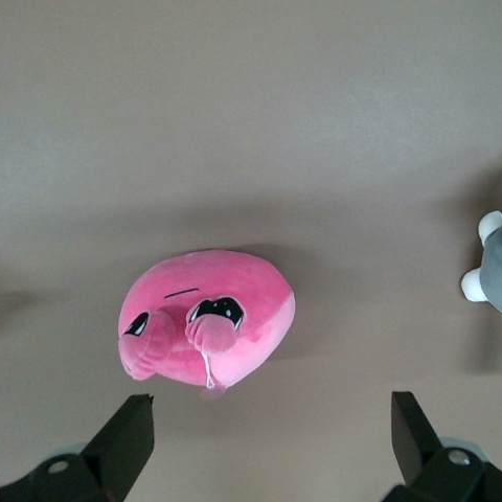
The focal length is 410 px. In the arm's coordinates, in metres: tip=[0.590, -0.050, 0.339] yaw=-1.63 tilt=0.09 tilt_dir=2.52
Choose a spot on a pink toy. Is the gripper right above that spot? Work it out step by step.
Pink toy: pixel (207, 314)
Where the gripper would land: (301, 247)
Error right in the picture ≈ -0.073 m
Error up in the picture ≈ -0.023 m
Picture right, in the arm's axes = (cos(yaw), sin(yaw)) = (cos(-1.63), sin(-1.63)) = (-0.059, -0.998)
Picture up, in the arm's axes = (-sin(yaw), cos(yaw)) = (0.998, -0.059)
Move = error right · picture right + error up · picture up = -0.073 · (-0.059, -0.998) + (-0.023) · (0.998, -0.059) = (-0.019, 0.074) m
Target = tip + move = (0.590, -0.050) + (-0.019, 0.074) = (0.571, 0.024) m
Length of the move = √((-0.019)² + 0.074²) = 0.076 m
Lined up (within 0.02 m)? 0.076 ≥ 0.02, so no
